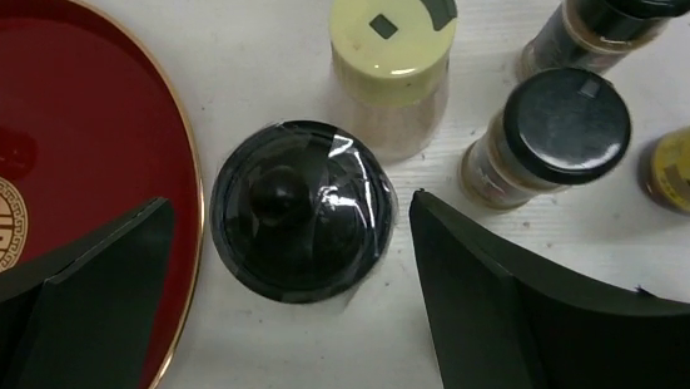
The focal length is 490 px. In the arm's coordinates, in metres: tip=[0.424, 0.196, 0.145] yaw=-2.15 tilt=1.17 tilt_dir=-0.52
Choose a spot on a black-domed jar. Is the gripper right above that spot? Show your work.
Black-domed jar: pixel (302, 209)
Going straight down, the gripper lands at: (289, 207)
Error right in the image ≈ 0.005 m
Error up in the image ≈ -0.003 m
Image right, in the arm's axes = (cos(yaw), sin(yaw)) = (cos(-2.15), sin(-2.15)) = (-0.547, -0.837)
Image up, in the arm's axes = (-sin(yaw), cos(yaw)) = (0.837, -0.547)
Move = error right * image right + error up * image up = 0.005 * (-0.547, -0.837) + (-0.003) * (0.837, -0.547) = (-0.005, -0.003) m
Target = tip + move = (0.424, 0.196) + (-0.005, -0.003) = (0.419, 0.193) m
Length of the move = sqrt((-0.005)^2 + (-0.003)^2) = 0.006 m
Lined up (within 0.02 m)? 0.006 < 0.02, so yes
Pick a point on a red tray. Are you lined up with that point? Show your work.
Red tray: pixel (66, 87)
Going straight down, the gripper lands at: (289, 207)
Error right in the image ≈ -0.162 m
Error up in the image ≈ 0.097 m
Image right, in the arm's axes = (cos(yaw), sin(yaw)) = (cos(-2.15), sin(-2.15)) = (-0.547, -0.837)
Image up, in the arm's axes = (-sin(yaw), cos(yaw)) = (0.837, -0.547)
Move = error right * image right + error up * image up = -0.162 * (-0.547, -0.837) + 0.097 * (0.837, -0.547) = (0.170, 0.083) m
Target = tip + move = (0.424, 0.196) + (0.170, 0.083) = (0.594, 0.279) m
Length of the move = sqrt(0.170^2 + 0.083^2) = 0.189 m
Lined up (within 0.02 m)? 0.189 >= 0.02, so no
